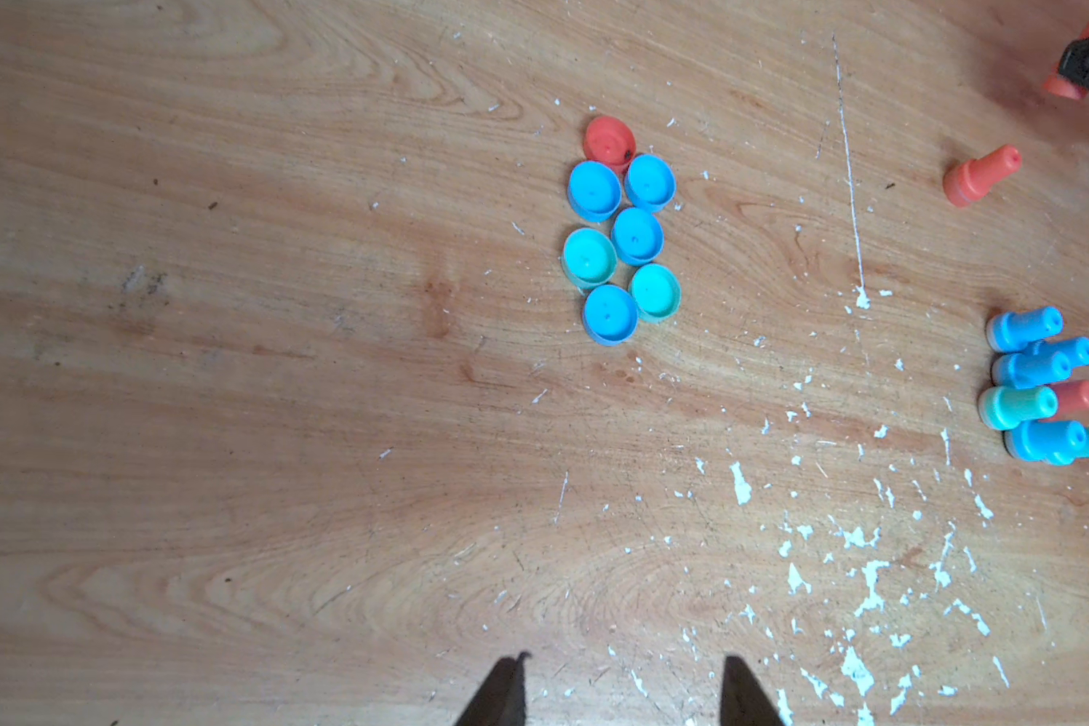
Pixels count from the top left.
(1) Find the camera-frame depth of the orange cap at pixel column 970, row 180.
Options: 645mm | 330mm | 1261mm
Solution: 330mm
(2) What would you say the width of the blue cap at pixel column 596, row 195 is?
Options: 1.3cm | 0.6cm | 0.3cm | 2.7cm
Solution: 2.7cm
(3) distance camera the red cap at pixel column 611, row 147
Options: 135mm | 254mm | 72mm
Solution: 254mm
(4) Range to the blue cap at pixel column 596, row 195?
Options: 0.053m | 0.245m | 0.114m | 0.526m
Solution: 0.245m
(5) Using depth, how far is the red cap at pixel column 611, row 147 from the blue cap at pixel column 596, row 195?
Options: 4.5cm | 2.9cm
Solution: 2.9cm
